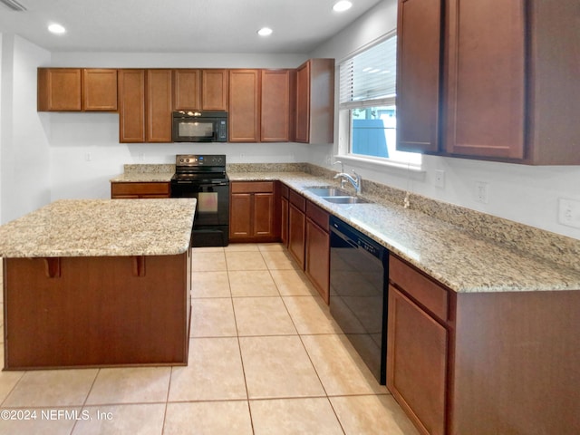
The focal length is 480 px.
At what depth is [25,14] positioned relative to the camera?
429 centimetres

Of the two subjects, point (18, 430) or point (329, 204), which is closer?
point (18, 430)

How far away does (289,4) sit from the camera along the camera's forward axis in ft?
13.0

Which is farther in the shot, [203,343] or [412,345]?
[203,343]

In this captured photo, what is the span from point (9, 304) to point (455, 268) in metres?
2.31

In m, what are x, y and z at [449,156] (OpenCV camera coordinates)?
(0.77, -0.29, 2.31)

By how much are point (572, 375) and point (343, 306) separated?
1.54m

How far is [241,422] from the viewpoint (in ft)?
7.41

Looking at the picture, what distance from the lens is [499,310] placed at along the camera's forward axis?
1735mm

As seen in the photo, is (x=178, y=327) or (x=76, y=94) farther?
(x=76, y=94)

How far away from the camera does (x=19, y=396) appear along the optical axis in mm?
2432

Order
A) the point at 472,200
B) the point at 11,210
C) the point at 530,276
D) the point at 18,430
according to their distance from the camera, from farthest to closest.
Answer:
the point at 11,210 → the point at 472,200 → the point at 18,430 → the point at 530,276

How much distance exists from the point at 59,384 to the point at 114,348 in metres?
0.33

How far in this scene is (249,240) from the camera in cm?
599

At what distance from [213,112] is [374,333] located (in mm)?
4171

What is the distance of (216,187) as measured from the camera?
5.75 meters

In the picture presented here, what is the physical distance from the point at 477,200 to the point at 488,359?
3.53 feet

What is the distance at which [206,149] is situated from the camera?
6.41 metres

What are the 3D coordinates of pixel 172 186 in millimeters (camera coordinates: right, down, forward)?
(-1381, -368, 5656)

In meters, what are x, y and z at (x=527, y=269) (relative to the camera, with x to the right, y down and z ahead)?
(0.92, 0.20, 1.87)

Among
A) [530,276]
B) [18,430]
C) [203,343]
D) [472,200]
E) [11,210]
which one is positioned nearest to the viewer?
[530,276]

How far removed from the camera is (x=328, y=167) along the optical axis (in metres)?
5.57

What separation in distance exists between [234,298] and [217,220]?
1973 mm
